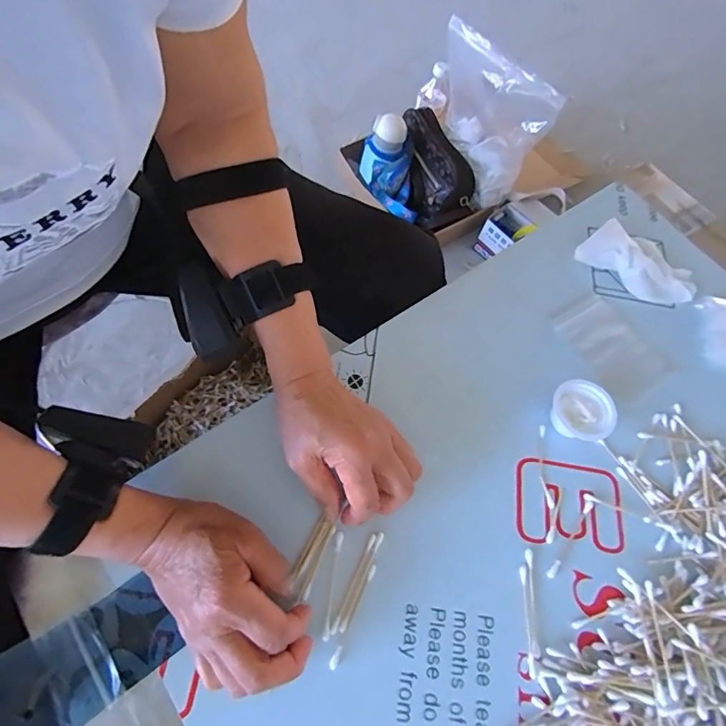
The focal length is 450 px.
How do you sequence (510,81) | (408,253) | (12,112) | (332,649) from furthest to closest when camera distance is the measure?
(510,81)
(408,253)
(332,649)
(12,112)

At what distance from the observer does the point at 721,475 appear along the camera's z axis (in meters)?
0.392

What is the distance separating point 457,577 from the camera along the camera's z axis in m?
0.346

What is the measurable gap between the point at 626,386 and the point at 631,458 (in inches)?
2.79

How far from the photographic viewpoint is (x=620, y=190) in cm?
54.2

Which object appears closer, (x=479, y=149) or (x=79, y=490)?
(x=79, y=490)

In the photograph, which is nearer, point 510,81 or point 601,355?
point 601,355

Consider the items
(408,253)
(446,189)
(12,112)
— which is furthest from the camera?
(446,189)

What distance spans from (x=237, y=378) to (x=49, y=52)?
658mm

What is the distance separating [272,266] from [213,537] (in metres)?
0.189

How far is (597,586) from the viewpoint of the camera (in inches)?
13.99

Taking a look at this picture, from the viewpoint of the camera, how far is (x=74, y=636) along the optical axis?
0.300m

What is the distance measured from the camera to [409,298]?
1.632 ft

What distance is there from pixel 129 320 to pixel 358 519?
2.477 feet

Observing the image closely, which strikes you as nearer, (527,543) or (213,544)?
(213,544)

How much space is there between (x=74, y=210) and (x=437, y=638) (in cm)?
35.4

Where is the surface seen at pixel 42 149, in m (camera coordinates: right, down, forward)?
(-0.126, -0.084, 0.176)

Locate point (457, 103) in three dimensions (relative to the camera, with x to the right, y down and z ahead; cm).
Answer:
(20.9, -57.5, 98.9)

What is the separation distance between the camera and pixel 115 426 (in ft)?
1.053

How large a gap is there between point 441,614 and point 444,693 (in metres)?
0.049

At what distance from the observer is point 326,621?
323 mm

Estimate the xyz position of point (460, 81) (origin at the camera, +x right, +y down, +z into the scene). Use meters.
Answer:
(0.200, -0.577, 0.915)

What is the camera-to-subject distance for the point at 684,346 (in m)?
0.453
